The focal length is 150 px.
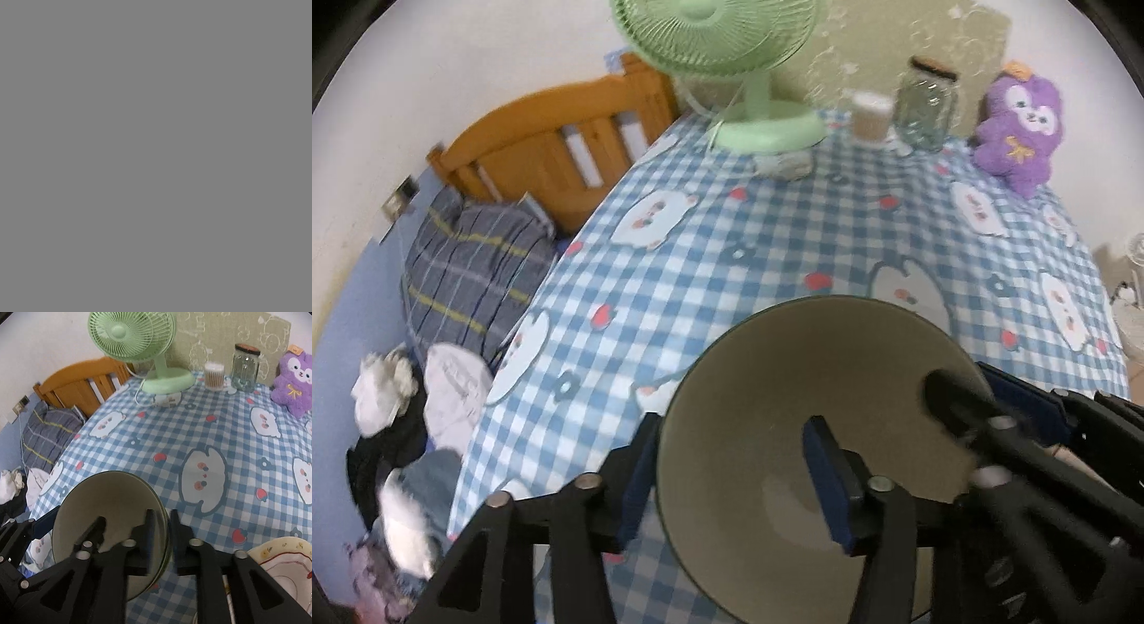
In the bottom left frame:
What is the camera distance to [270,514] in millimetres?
172

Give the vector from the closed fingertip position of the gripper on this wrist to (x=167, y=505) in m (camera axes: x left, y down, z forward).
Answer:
(-0.012, 0.012, 0.095)

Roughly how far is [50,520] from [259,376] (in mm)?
621

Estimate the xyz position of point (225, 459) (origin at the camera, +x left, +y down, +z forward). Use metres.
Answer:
(-0.121, -0.016, 0.239)

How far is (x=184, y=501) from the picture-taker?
0.715 ft

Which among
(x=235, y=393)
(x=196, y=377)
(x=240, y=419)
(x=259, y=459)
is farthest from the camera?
(x=196, y=377)

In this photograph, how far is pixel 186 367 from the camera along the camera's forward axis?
17.26 inches

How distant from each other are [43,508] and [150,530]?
1.054 ft

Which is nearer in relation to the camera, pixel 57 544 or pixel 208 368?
pixel 57 544

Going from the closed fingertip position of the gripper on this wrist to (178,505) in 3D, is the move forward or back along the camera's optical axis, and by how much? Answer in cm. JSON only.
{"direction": "forward", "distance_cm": 9.0}

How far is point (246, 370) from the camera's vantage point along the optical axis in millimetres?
273

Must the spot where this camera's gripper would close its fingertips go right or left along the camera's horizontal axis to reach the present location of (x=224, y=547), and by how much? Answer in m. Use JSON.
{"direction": "right", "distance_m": 0.089}

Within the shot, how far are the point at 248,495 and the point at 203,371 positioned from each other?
448 millimetres

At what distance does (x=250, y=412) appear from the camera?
11.37 inches

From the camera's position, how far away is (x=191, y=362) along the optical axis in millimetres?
413

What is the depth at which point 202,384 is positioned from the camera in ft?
1.248

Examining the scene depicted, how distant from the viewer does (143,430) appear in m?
0.315

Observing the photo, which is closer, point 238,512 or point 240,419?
point 238,512

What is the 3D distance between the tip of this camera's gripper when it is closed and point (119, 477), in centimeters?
5.7

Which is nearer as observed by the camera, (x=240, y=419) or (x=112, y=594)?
(x=112, y=594)

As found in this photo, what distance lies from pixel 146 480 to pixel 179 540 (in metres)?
0.173

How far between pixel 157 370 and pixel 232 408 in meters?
0.252

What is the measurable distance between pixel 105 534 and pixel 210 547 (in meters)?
0.117

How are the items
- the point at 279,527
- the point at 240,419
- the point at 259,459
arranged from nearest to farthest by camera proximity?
the point at 279,527, the point at 259,459, the point at 240,419

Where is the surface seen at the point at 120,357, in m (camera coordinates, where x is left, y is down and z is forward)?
(0.091, -0.280, 0.291)

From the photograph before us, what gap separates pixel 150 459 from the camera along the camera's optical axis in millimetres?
270

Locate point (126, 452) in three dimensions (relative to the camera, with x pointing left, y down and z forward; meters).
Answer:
(0.060, -0.030, 0.293)
